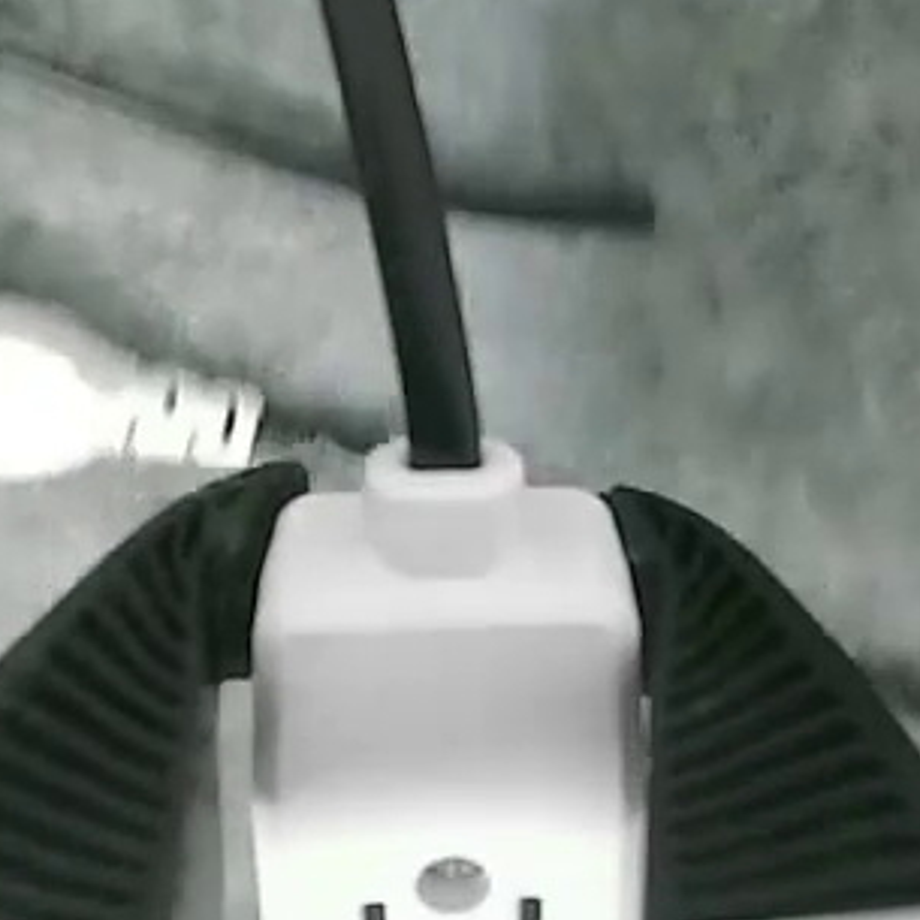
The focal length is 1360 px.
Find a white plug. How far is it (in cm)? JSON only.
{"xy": [25, 396], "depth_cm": 15.3}
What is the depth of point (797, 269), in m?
0.16
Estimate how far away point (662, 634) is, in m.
0.10
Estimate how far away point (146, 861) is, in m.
0.08
